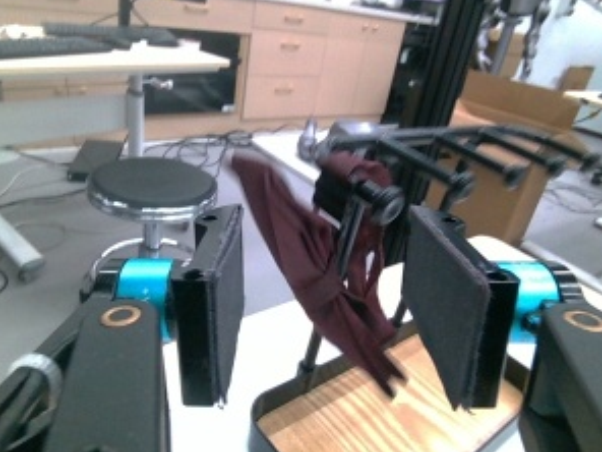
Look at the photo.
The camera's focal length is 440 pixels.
**Compare the point at (546, 239) with the point at (574, 55): which one is closer to the camera?**
point at (546, 239)

**distance from the point at (440, 402) to the point at (287, 316)? I need it in m. Leave out the unit.**
0.14

**Distance of the point at (287, 316) from the lens? I need it in m. Leave out the unit.**
0.39

**How far back from the lens is the point at (306, 45)? I need it in m. Leave out the unit.**
2.80

**Distance between the point at (13, 320) and the point at (306, 45) please
I need it in m. Leave out the unit.**
2.31

**What's the camera's distance to the point at (13, 320)? I need it in m. Leave out the unit.**
1.15

**Let me know whether the point at (440, 402) is farther from the camera than 0.8 m.**
no

